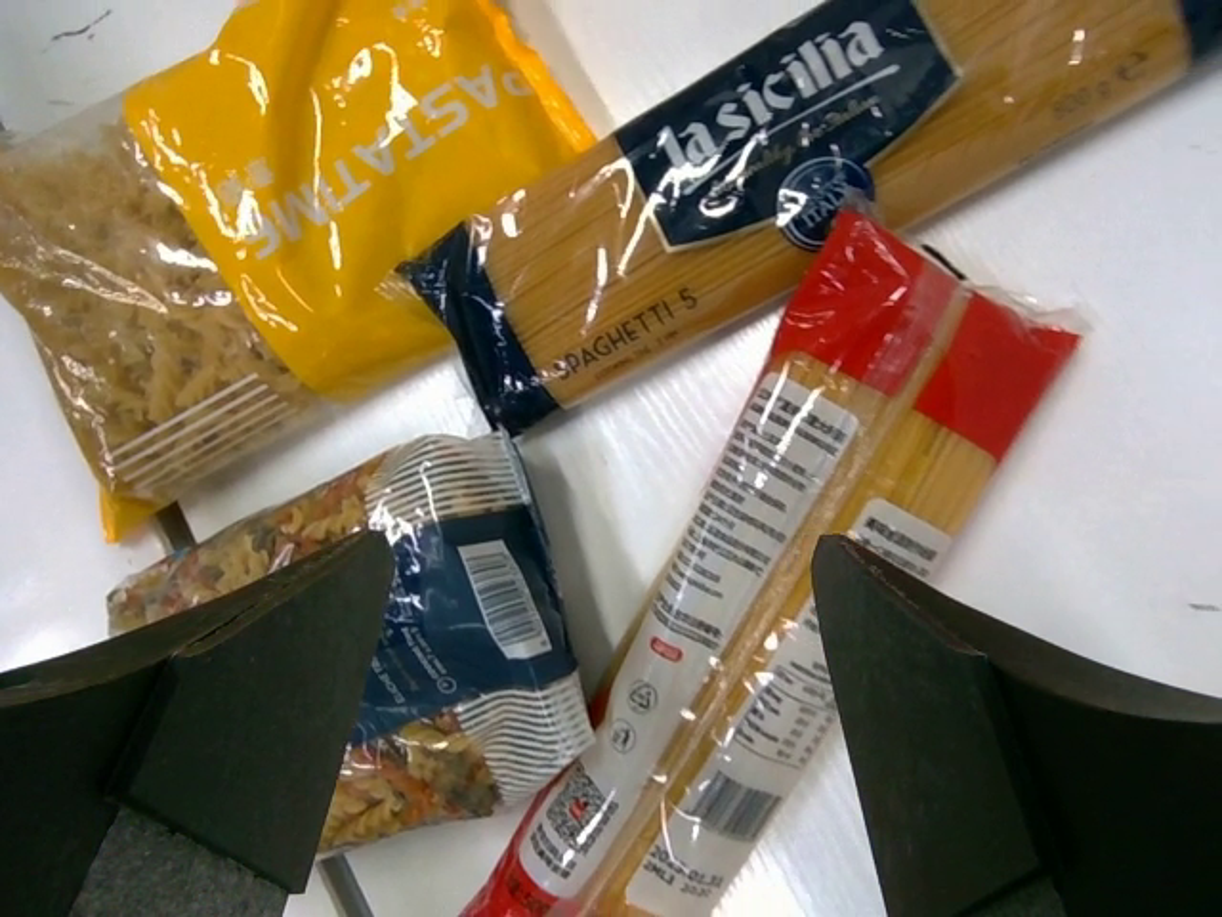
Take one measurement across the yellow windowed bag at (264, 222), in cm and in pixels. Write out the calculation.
Physical span: about 23.8 cm
Opposite edges: (41, 351), (541, 63)
Span in the image = sqrt((541 - 41)^2 + (351 - 63)^2) = 577 px
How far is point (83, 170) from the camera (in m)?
0.288
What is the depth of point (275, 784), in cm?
10.3
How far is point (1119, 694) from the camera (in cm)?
7.1
